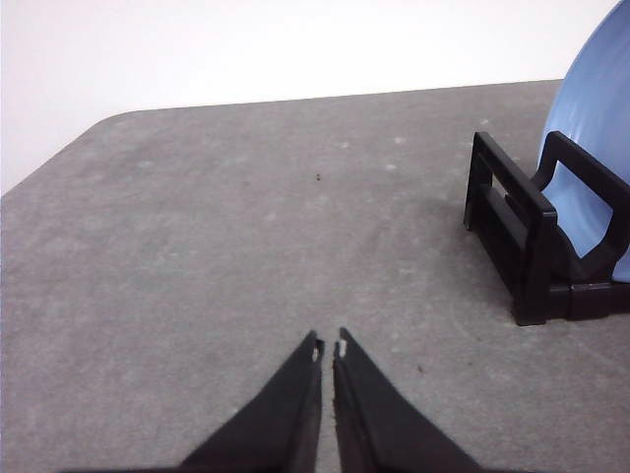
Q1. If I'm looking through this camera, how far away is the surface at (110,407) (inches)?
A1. 9.9

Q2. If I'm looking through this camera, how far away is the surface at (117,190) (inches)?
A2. 19.0

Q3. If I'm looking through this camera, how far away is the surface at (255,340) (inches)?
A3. 11.1

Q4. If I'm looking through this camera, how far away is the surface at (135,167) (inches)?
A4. 21.0

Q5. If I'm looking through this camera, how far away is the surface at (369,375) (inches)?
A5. 3.8

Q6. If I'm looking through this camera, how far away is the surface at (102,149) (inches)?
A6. 23.4

